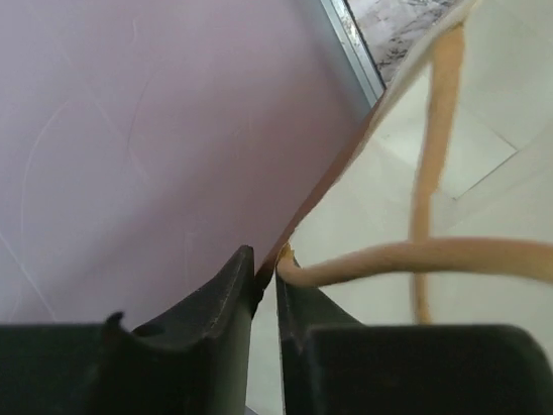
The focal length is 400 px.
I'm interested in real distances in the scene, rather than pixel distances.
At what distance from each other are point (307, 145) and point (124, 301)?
0.584ft

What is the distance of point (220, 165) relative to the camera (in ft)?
0.750

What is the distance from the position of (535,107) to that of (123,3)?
0.295 meters

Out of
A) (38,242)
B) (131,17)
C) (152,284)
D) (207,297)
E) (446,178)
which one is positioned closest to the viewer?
(207,297)

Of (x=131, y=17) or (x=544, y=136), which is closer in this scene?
(x=131, y=17)

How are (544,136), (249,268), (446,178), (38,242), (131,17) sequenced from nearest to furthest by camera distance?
(249,268), (38,242), (131,17), (544,136), (446,178)

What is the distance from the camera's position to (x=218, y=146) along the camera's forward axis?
9.08 inches

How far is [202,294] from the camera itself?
9.6 centimetres

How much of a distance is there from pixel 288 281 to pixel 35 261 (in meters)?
0.103

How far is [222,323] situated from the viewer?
0.077 metres

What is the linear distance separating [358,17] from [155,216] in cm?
24.9

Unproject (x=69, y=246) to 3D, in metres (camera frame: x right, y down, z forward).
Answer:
(-0.083, 0.016, 0.158)

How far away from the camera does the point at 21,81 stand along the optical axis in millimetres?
159

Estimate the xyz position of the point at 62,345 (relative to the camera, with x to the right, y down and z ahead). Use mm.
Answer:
(-18, 12, 33)

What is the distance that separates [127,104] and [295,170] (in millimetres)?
124

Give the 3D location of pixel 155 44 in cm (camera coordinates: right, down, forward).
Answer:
(-6.6, -8.8, 21.4)

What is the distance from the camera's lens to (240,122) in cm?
25.0

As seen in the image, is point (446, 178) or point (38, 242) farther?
point (446, 178)

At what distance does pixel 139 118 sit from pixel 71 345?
180 mm

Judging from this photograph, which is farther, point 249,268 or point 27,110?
point 27,110

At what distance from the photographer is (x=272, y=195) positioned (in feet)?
0.838

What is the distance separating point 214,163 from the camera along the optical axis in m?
0.226

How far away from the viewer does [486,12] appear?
0.281 metres
